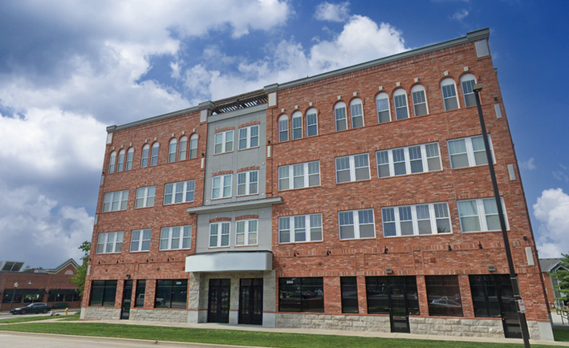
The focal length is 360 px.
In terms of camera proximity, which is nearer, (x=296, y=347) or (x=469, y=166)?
(x=296, y=347)

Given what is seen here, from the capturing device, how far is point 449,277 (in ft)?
65.2

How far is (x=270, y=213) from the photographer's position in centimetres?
2637

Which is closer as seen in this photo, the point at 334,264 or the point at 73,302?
the point at 334,264

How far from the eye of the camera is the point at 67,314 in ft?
131

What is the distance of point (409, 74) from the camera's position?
24.1 metres

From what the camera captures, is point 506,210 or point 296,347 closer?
point 296,347

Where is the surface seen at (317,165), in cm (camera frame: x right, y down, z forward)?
(241, -60, 2561)

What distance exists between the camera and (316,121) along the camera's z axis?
26.6m

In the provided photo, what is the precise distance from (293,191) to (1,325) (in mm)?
22565

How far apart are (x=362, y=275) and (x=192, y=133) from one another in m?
19.3

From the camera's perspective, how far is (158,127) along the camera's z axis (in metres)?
34.2

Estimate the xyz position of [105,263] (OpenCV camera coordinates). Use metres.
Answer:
(-16.08, 8.11, 33.27)

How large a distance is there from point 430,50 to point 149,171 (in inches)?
999

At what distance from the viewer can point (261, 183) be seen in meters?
27.6

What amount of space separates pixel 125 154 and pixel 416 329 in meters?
29.7

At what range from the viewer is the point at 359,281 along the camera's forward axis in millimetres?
22040

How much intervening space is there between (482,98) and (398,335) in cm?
1497

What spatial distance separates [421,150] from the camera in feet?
73.3

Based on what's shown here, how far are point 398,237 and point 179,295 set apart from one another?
1778cm

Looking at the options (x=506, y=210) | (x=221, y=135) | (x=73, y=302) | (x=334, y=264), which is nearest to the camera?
(x=506, y=210)

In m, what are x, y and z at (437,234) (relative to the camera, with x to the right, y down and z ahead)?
(9.07, 3.58, 20.54)

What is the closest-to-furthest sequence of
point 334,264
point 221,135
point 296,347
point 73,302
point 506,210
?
point 296,347 → point 506,210 → point 334,264 → point 221,135 → point 73,302
